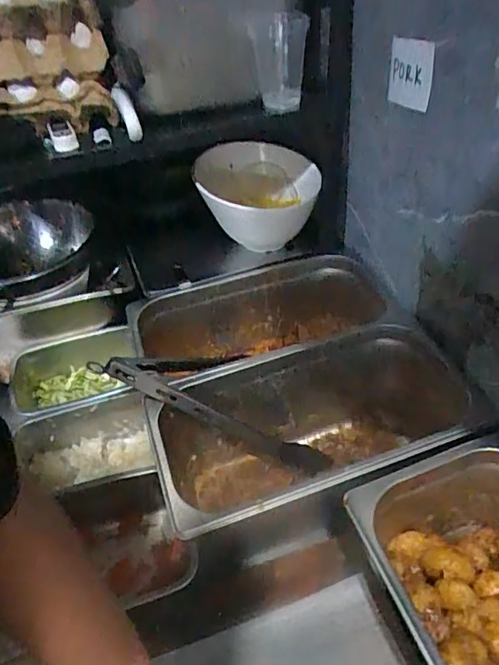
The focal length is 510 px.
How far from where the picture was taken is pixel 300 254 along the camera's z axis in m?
0.726

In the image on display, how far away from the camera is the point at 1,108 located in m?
0.553

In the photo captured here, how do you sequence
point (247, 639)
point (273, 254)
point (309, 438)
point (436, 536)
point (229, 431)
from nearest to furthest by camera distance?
point (247, 639)
point (436, 536)
point (229, 431)
point (309, 438)
point (273, 254)

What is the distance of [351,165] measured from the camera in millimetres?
649

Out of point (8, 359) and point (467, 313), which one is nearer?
point (467, 313)

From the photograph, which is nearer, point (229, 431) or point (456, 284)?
point (456, 284)

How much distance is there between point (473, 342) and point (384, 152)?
250mm

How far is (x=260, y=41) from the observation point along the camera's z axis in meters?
0.563

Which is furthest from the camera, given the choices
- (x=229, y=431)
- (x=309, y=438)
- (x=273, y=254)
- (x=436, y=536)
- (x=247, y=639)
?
(x=273, y=254)

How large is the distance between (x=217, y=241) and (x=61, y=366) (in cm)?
28.8

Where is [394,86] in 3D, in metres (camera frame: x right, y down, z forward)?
(0.144, -0.245, 0.521)

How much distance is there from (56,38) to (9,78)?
0.066m

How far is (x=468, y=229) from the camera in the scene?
1.547 ft

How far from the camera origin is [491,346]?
48.3 cm

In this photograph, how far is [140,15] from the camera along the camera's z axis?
0.590 meters

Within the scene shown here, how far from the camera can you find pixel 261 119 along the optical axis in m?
0.664

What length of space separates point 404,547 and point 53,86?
593mm

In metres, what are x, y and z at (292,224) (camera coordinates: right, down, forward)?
(0.055, -0.139, 0.667)

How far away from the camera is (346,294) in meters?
0.736

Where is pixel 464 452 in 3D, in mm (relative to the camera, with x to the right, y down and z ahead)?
(192, 107, 454)

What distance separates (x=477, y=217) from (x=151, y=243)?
0.533 m

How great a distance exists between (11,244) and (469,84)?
67.0 cm

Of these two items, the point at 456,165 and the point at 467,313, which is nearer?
the point at 456,165
